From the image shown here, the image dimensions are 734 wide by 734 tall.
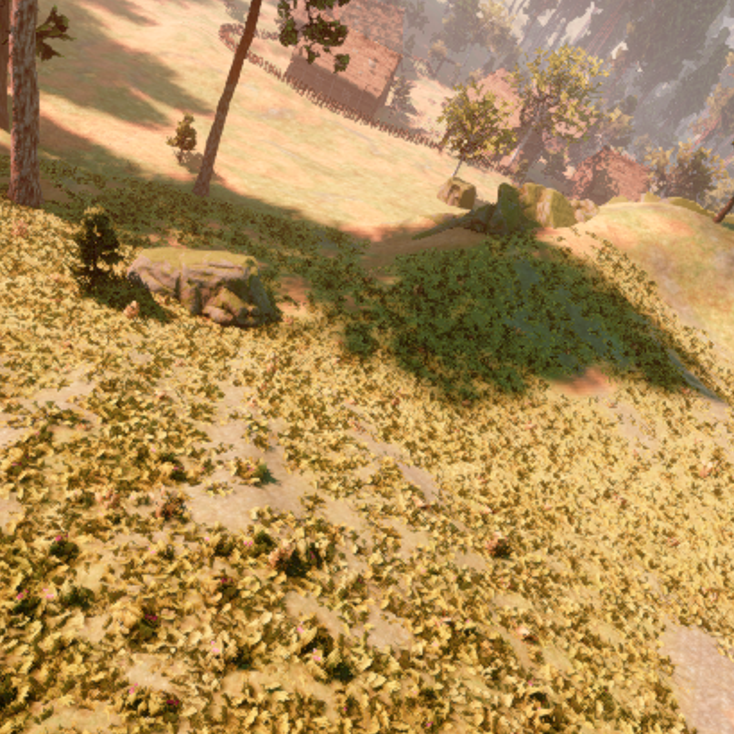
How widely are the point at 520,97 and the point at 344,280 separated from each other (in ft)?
189

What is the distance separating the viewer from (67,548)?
10.3m

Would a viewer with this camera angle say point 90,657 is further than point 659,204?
No

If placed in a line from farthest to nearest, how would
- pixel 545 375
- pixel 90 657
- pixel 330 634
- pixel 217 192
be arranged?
pixel 217 192
pixel 545 375
pixel 330 634
pixel 90 657

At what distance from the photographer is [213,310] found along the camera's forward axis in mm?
25051

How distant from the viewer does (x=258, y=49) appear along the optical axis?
78.1 m

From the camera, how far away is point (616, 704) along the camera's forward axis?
1230 cm

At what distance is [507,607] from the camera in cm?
1375

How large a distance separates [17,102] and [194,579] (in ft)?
82.8

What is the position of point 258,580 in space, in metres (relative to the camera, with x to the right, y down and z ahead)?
(-2.07, 4.08, 10.77)

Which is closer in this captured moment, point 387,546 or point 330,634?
point 330,634

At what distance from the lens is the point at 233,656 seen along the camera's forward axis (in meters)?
8.82

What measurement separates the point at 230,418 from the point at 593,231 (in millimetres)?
28891

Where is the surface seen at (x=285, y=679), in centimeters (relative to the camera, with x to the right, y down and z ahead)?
(-132, 504, 908)

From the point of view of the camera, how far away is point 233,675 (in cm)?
885

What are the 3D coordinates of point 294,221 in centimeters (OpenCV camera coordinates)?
(-500, -995, 3933)

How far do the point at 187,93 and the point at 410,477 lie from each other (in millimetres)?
50597

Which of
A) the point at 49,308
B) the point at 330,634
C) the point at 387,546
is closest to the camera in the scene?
the point at 330,634

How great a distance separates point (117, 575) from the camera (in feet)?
33.7

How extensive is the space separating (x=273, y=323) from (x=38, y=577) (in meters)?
17.7

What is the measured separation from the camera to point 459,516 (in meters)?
17.4

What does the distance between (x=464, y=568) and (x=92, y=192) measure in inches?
1176
